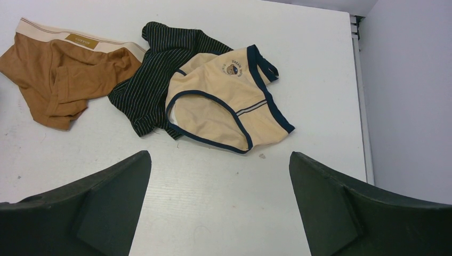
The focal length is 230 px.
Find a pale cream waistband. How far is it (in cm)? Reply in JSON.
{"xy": [41, 33], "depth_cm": 47.2}
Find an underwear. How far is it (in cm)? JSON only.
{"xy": [66, 66], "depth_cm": 44.0}
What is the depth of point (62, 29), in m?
0.482
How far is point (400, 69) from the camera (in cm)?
41.6
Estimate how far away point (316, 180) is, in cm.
10.7
